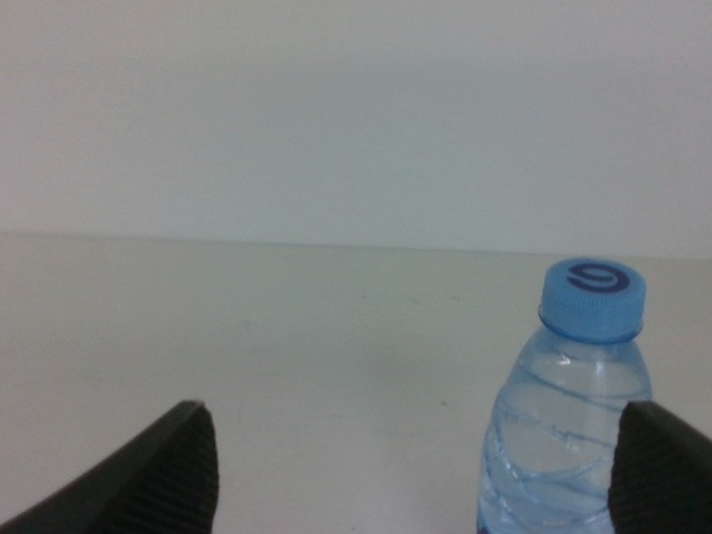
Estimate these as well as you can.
the bottle at x=565, y=423 range from camera	8.0 inches.
the spot at x=261, y=353 distance from viewpoint	18.2 inches.
the spot at x=150, y=79 z-depth	23.0 inches.
nearer the camera, the spot at x=229, y=52 or the spot at x=512, y=359	The spot at x=512, y=359.
distance camera to the spot at x=427, y=172	22.9 inches.
3D distance between the spot at x=512, y=359 and the bottle at x=565, y=423	9.8 inches.
range to the spot at x=150, y=279	22.2 inches.
depth at the spot at x=107, y=174	24.8 inches.
